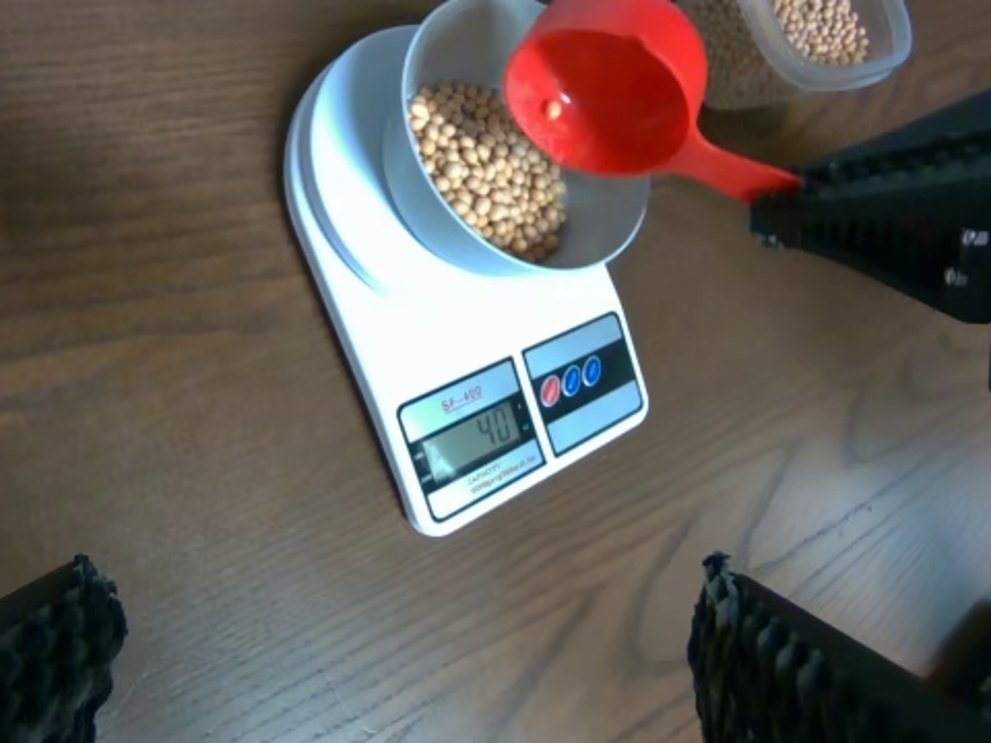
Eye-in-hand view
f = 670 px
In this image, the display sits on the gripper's right.
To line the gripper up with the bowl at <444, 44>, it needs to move 14mm right.
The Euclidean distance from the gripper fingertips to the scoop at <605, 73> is 191mm.
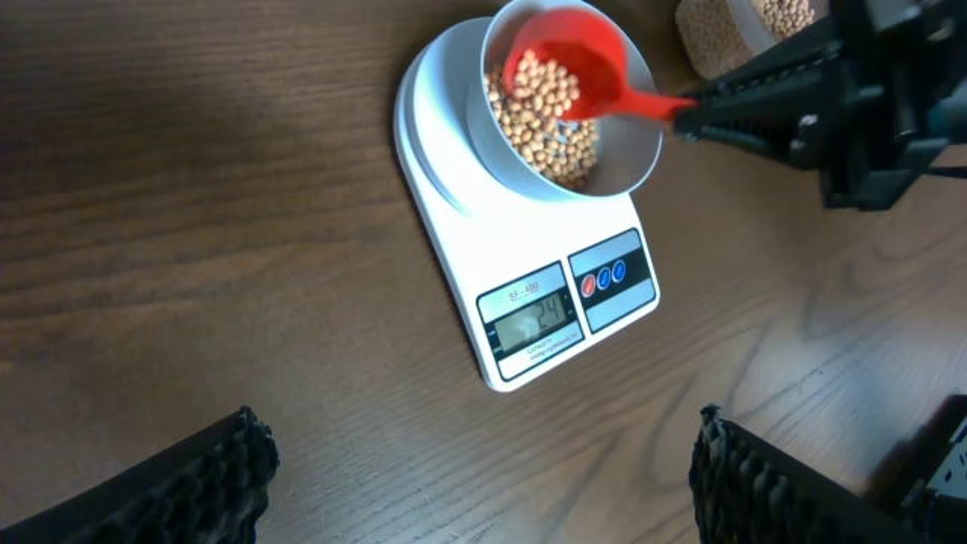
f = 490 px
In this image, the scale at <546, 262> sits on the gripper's right.
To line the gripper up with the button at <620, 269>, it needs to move 93mm right.
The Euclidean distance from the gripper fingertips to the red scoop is 215mm.
